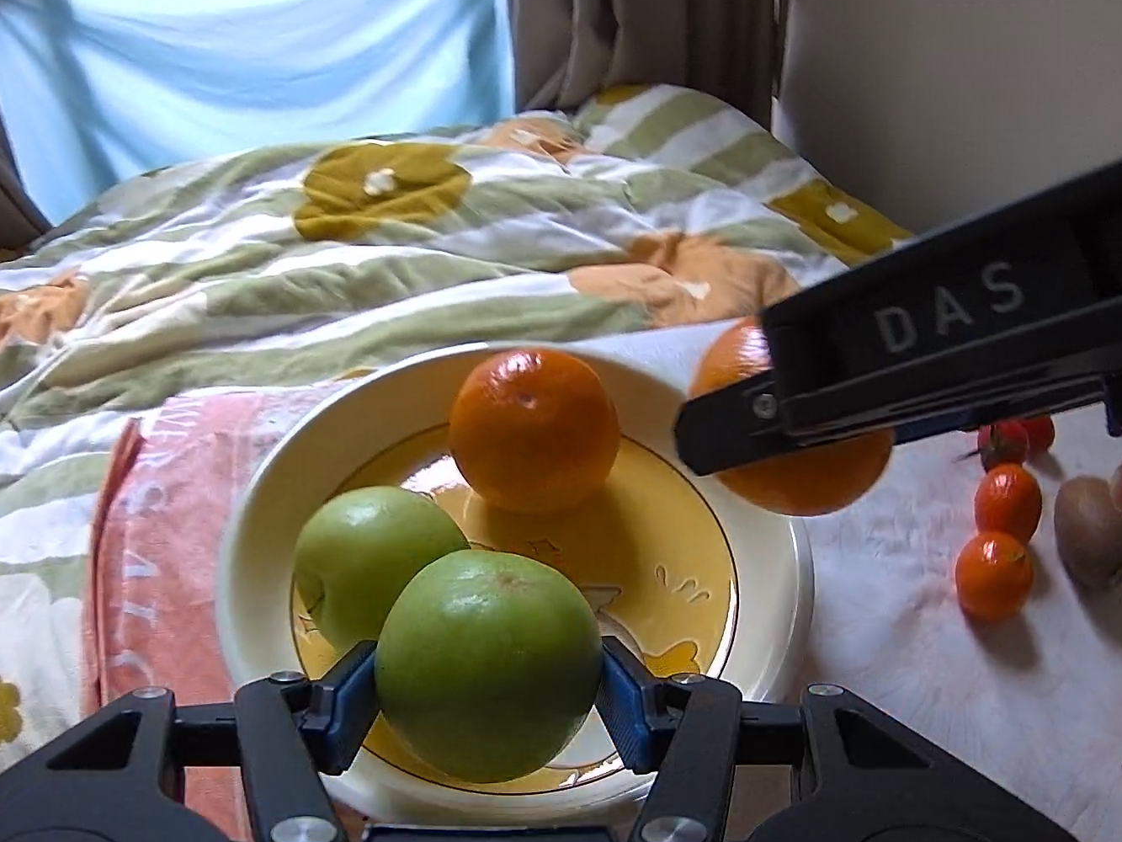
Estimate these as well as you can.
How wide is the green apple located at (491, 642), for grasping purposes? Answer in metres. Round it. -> about 0.05 metres
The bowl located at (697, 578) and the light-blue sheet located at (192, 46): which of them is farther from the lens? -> the light-blue sheet
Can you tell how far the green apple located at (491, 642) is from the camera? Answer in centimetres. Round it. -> about 12 centimetres
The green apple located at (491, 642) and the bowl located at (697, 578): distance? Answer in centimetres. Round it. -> about 13 centimetres
